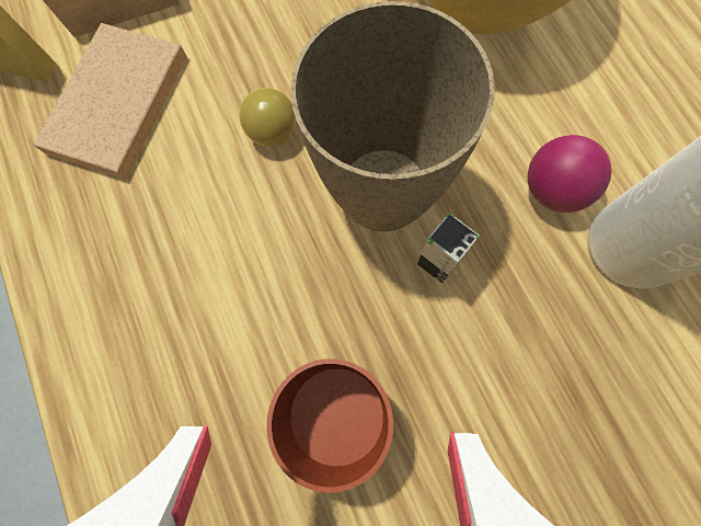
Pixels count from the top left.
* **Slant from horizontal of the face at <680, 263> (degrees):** 90
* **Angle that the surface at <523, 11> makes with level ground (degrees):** 73
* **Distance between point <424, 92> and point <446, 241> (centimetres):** 8
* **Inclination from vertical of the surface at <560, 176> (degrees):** 47
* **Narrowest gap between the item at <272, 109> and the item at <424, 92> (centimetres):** 3
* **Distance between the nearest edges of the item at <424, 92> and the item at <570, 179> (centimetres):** 5
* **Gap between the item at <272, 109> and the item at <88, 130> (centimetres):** 6
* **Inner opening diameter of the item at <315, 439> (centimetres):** 5
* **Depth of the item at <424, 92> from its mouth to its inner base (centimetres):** 10
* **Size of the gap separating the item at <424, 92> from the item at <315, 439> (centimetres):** 7
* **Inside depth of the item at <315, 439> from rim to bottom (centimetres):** 5
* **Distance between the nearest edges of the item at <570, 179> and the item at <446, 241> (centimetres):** 5
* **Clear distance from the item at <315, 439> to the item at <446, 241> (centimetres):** 7
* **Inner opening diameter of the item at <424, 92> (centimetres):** 8
